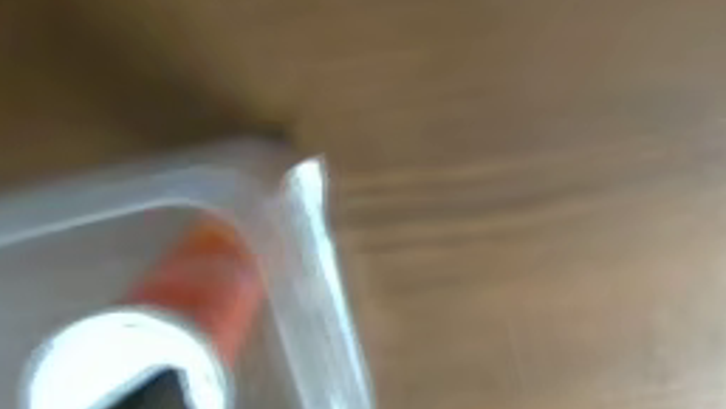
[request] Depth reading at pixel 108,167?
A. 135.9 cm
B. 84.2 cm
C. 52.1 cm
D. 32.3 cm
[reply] D.
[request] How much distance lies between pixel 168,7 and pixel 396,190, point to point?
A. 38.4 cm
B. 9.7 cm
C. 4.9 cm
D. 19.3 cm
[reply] B.
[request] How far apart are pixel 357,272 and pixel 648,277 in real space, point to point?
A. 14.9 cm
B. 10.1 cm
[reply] B.
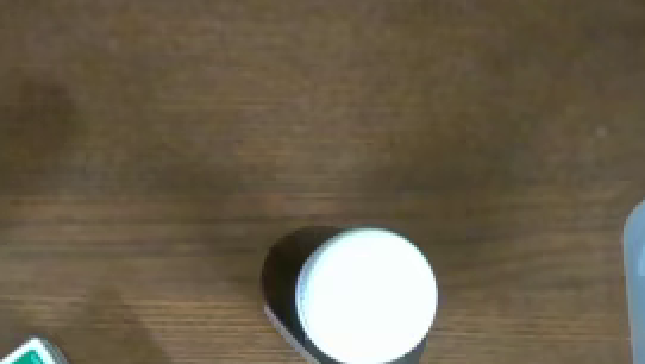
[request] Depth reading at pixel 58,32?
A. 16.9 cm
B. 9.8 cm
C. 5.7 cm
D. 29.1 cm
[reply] D.
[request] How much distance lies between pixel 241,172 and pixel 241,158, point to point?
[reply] 0.5 cm
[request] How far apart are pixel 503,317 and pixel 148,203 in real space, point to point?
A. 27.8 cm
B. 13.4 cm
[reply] B.
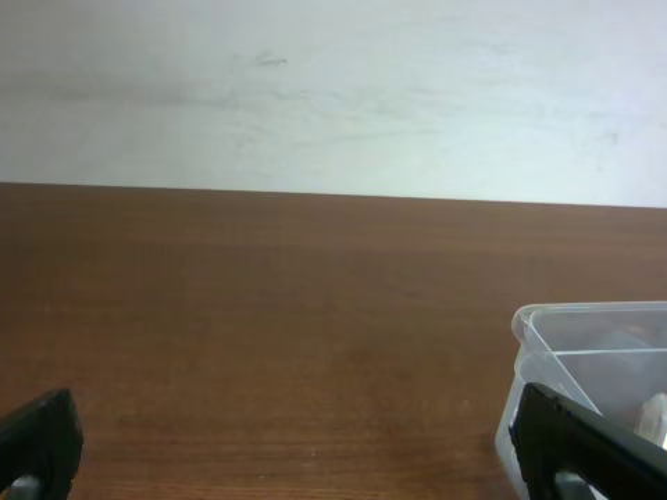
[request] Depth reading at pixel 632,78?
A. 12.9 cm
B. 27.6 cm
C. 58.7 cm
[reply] C.
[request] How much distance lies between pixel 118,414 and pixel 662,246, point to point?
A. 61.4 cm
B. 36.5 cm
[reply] A.
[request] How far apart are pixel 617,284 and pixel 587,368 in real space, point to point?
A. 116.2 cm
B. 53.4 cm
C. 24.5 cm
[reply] C.
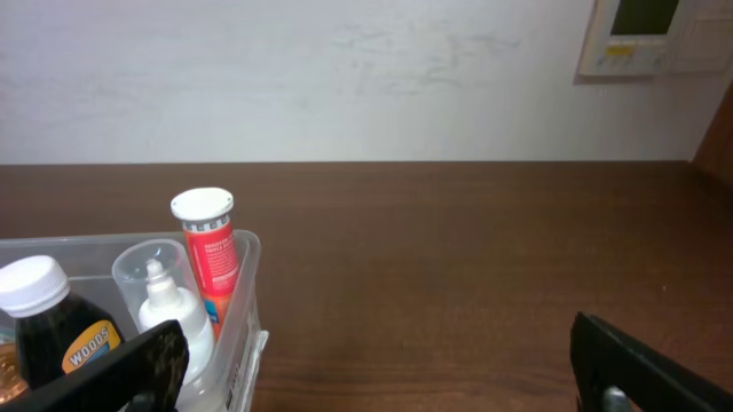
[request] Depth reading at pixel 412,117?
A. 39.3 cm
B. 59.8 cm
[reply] B.
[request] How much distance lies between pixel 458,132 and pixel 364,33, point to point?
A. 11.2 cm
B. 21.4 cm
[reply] B.
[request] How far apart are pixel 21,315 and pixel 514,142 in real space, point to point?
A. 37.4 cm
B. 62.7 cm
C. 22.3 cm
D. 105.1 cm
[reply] B.
